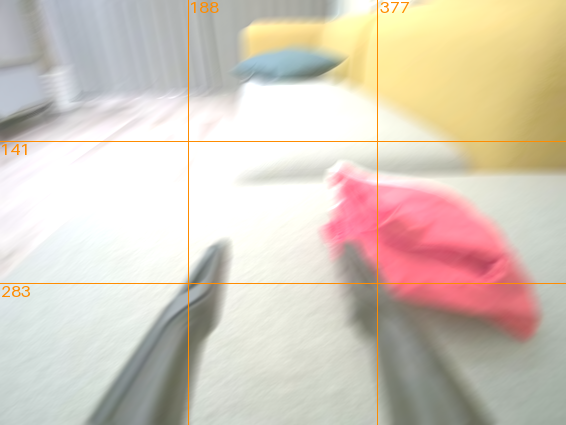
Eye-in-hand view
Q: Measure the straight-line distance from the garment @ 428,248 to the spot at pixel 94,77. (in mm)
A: 4271mm.
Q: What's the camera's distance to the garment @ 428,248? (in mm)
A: 203mm.
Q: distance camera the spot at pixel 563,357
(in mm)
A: 193mm.
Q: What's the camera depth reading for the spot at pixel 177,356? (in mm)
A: 63mm.
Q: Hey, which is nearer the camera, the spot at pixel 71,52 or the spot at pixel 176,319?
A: The spot at pixel 176,319.
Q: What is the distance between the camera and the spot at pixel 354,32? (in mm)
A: 1565mm.
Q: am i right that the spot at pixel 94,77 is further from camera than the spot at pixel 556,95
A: Yes.
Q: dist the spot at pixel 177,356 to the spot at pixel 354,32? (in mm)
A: 1848mm.
